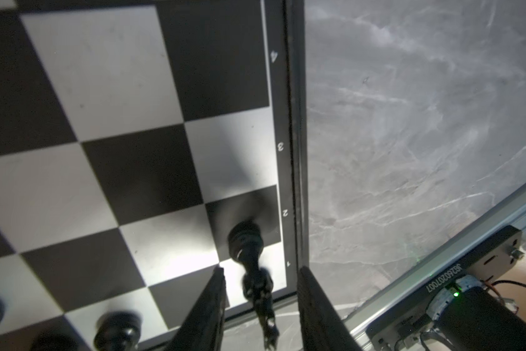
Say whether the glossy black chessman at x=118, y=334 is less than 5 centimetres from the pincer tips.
No.
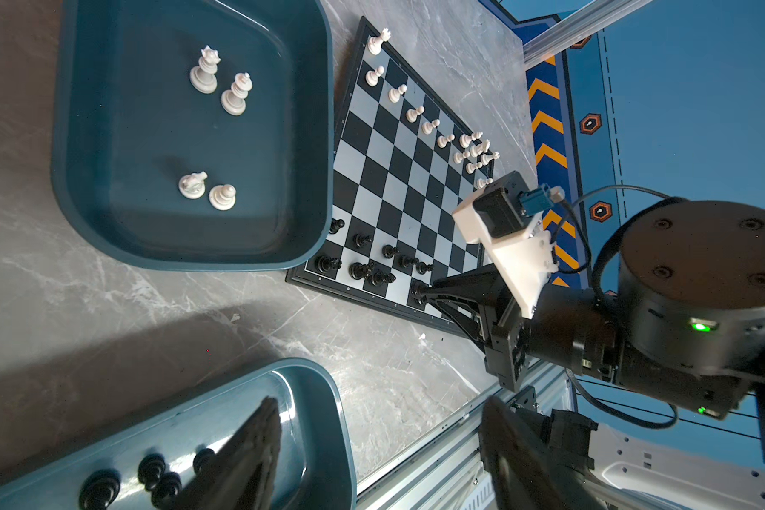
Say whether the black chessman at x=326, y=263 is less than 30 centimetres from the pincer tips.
Yes.
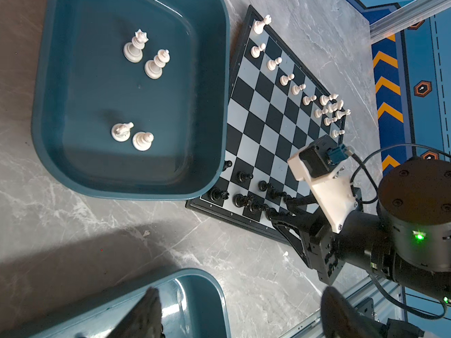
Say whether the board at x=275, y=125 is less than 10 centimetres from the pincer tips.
No.
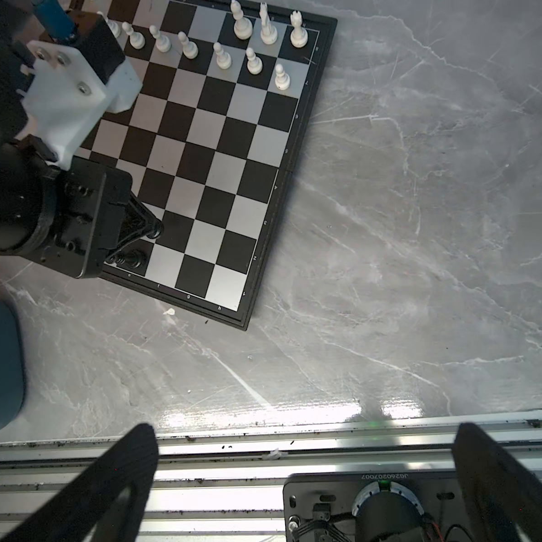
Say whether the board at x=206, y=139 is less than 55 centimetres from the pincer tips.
Yes.
